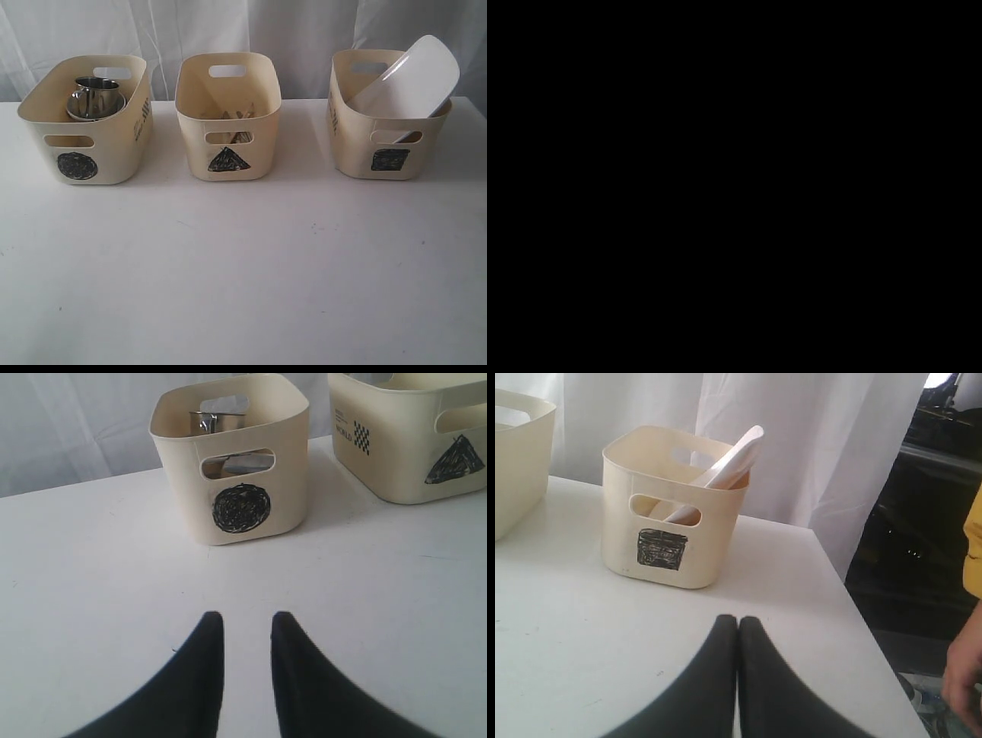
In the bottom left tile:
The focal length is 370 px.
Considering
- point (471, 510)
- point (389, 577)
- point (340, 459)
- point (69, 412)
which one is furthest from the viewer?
point (69, 412)

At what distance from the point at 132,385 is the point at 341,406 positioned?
16.01 inches

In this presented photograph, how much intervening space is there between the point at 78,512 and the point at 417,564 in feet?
1.709

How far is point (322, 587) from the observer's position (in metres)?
0.402

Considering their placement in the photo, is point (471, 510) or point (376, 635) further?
point (471, 510)

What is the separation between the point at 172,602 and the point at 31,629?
156 millimetres

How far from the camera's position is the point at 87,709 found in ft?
1.042

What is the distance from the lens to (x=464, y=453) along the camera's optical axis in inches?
18.42

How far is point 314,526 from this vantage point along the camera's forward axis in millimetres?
500

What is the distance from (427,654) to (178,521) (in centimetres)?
37.1

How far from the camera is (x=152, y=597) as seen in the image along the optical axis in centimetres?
42.8

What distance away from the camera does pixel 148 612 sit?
0.407 meters

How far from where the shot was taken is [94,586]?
0.460 meters

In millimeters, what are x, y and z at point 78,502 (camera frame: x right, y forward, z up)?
(-287, 662, 63)

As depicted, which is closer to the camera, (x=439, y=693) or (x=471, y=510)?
(x=439, y=693)

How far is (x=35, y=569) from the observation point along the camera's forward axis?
0.511m

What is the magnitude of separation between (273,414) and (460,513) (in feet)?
1.010

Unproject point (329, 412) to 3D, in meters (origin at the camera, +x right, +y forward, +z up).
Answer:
(0.180, 0.771, 0.259)

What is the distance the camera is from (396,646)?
1.070 ft

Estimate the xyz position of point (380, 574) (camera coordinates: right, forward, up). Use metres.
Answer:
(0.150, 0.406, -0.039)

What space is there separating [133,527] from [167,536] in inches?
2.71

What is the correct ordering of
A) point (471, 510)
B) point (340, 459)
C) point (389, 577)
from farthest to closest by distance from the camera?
point (340, 459) → point (471, 510) → point (389, 577)

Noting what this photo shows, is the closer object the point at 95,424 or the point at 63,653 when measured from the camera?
the point at 63,653
